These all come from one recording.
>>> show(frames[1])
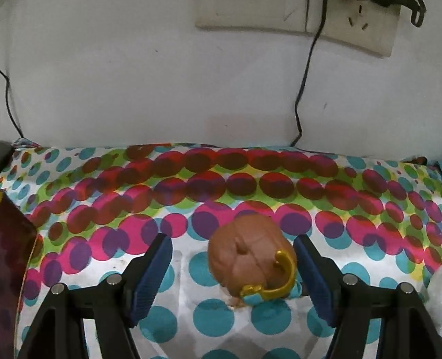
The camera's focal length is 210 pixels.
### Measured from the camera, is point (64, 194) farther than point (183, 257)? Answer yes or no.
Yes.

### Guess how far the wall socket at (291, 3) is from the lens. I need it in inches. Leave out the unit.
4.2

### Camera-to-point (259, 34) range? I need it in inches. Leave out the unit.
5.2

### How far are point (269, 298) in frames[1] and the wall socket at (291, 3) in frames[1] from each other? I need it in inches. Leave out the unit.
7.1

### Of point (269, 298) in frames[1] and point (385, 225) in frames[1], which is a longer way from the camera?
point (385, 225) in frames[1]

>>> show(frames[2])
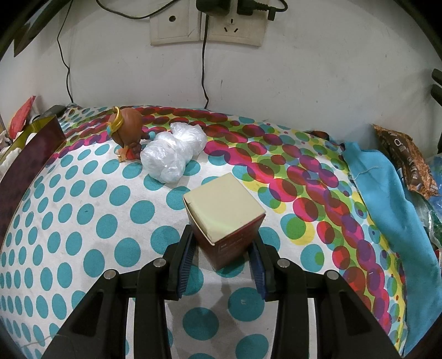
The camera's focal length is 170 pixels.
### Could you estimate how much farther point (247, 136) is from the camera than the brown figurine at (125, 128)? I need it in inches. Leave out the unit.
2.9

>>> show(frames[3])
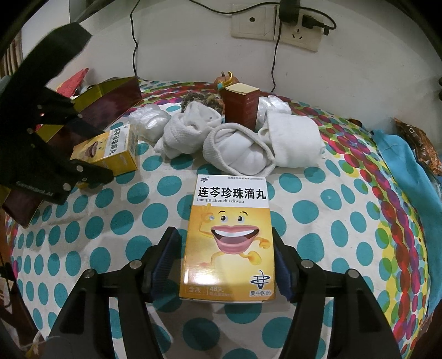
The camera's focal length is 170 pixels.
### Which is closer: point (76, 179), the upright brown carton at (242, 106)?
point (76, 179)

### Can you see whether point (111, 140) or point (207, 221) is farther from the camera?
point (111, 140)

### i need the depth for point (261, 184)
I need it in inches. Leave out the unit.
4.6

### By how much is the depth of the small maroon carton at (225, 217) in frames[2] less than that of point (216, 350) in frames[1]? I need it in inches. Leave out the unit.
0.8

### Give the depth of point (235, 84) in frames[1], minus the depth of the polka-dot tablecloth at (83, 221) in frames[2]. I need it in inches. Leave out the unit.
1.7

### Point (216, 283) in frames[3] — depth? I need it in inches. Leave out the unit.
3.1

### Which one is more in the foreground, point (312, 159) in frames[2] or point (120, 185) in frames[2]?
point (120, 185) in frames[2]

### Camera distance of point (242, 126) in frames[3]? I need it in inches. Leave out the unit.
5.1

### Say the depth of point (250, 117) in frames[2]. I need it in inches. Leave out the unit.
10.0

